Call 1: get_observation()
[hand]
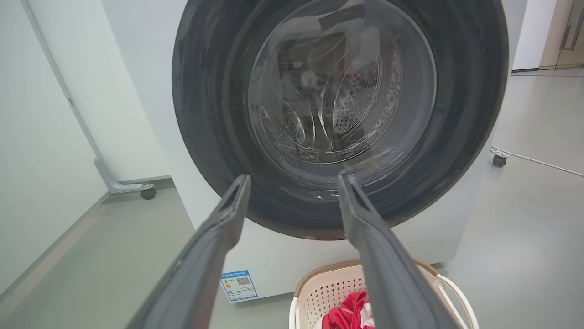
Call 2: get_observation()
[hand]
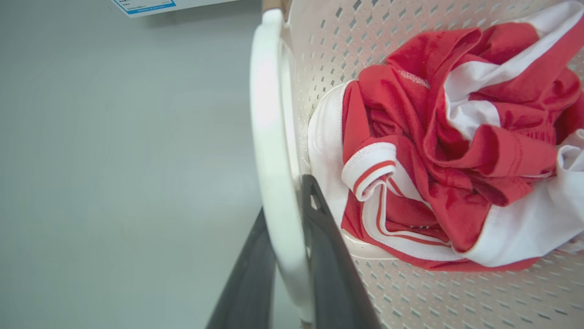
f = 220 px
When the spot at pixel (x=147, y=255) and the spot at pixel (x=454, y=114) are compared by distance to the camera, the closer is the spot at pixel (x=454, y=114).
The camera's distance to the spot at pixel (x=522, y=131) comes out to 14.7 cm.
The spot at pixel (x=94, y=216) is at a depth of 22.4 cm.
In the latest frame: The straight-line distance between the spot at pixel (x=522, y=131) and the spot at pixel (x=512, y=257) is 8.7 cm.
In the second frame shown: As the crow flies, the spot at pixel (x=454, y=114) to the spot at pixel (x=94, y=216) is 33.8 cm.
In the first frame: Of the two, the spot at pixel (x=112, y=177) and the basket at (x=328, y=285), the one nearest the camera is the basket at (x=328, y=285).
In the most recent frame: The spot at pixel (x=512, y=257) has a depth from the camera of 14.6 cm.
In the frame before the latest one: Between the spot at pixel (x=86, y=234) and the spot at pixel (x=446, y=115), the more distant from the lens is the spot at pixel (x=86, y=234).
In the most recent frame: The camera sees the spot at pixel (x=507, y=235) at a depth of 14.6 cm.
